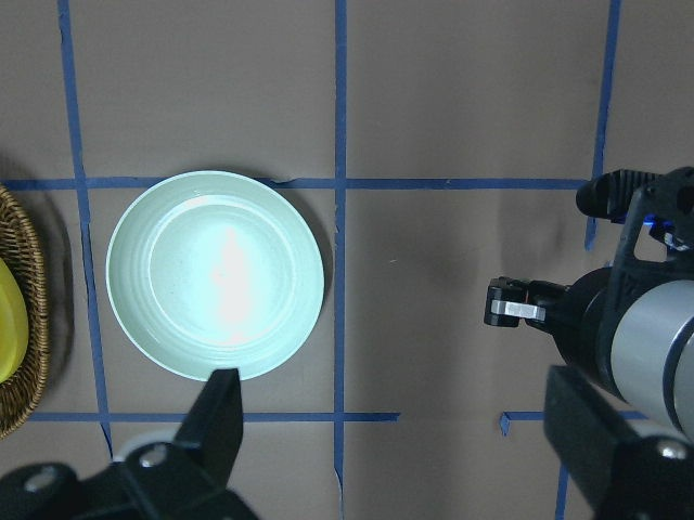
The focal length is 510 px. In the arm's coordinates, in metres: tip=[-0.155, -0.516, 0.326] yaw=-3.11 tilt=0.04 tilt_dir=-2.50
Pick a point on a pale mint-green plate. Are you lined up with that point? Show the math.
Pale mint-green plate: pixel (215, 265)
Where the gripper would land: (363, 237)
Gap right in the image ≈ -0.138 m
Gap up in the image ≈ -0.023 m
Image right, in the arm's axes = (cos(yaw), sin(yaw)) = (cos(-3.11), sin(-3.11)) = (-1.000, -0.032)
Image up, in the arm's axes = (-sin(yaw), cos(yaw)) = (0.032, -1.000)
Move = gap right * image right + gap up * image up = -0.138 * (-1.000, -0.032) + (-0.023) * (0.032, -1.000) = (0.137, 0.027) m
Goal = tip + move = (-0.155, -0.516) + (0.137, 0.027) = (-0.018, -0.489) m
Distance to move = sqrt(0.137^2 + 0.027^2) = 0.140 m
Lined up (within 0.02 m)? 0.140 >= 0.02, so no
